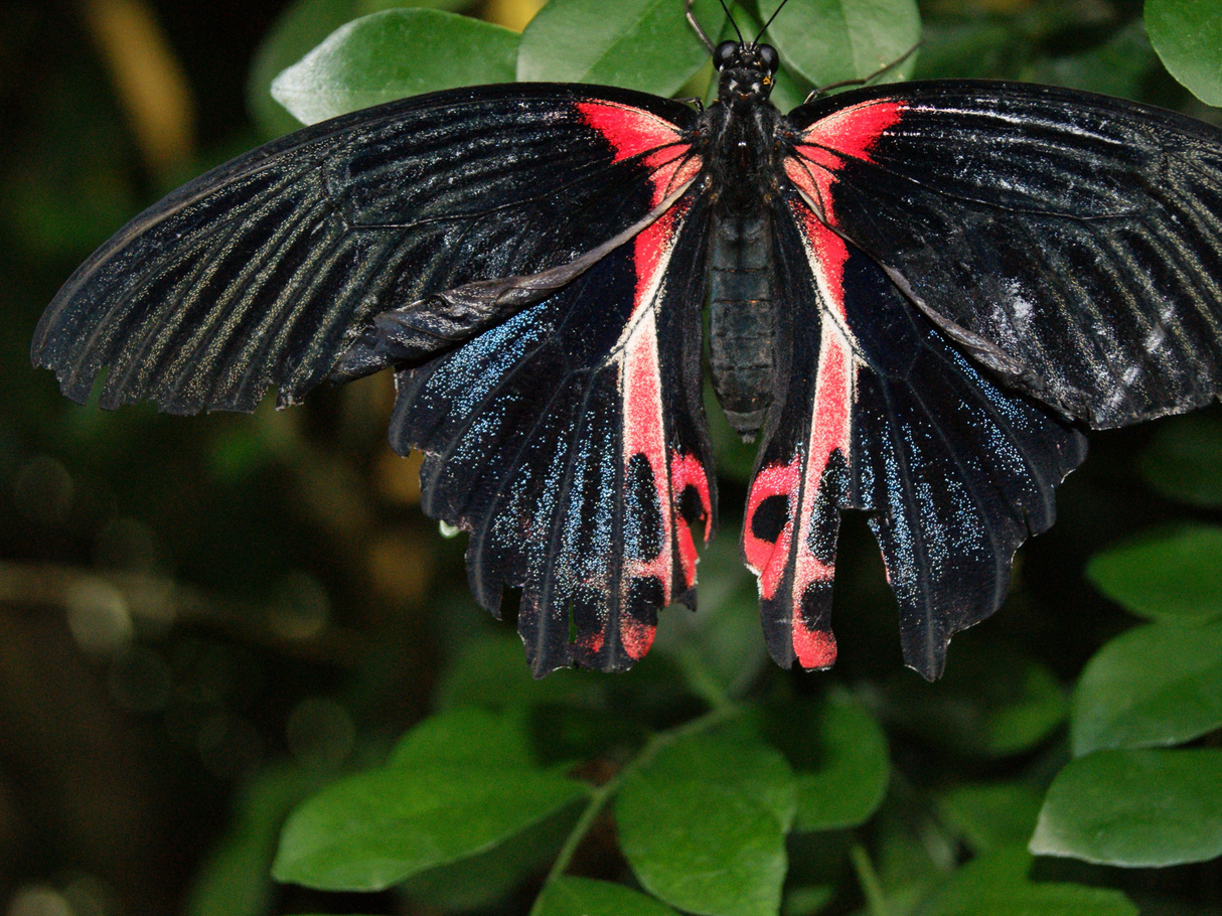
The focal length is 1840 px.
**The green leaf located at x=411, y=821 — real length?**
31 mm

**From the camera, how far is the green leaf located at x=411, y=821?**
179 mm

